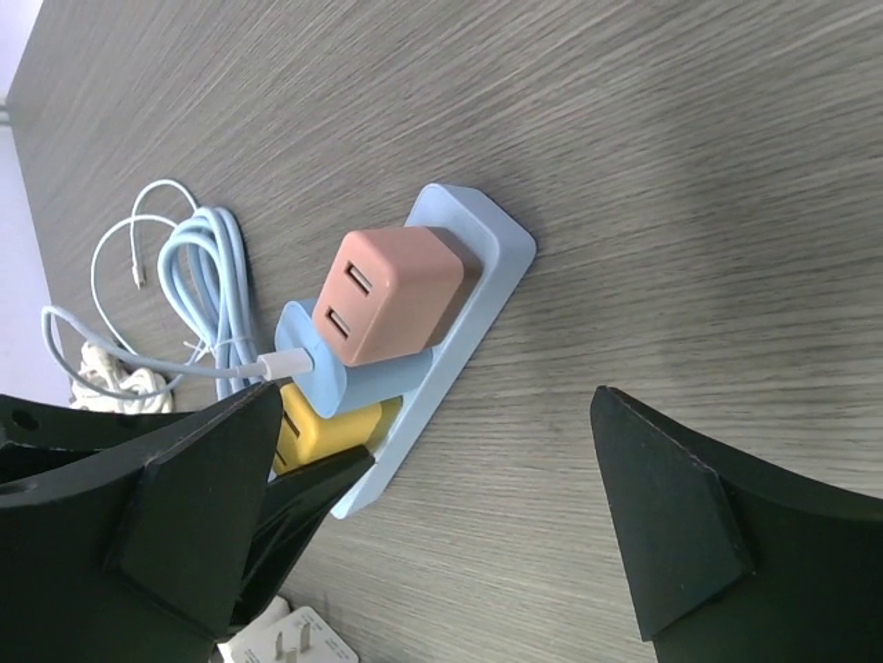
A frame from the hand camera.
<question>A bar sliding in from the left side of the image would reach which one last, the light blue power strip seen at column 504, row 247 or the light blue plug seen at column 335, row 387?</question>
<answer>the light blue power strip</answer>
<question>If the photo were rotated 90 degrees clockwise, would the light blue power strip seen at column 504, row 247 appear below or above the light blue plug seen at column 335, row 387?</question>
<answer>below</answer>
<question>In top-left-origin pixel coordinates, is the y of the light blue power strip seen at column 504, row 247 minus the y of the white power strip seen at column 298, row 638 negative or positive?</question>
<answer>negative</answer>
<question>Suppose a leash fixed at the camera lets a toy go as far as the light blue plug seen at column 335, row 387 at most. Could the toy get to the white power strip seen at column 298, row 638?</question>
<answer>no</answer>
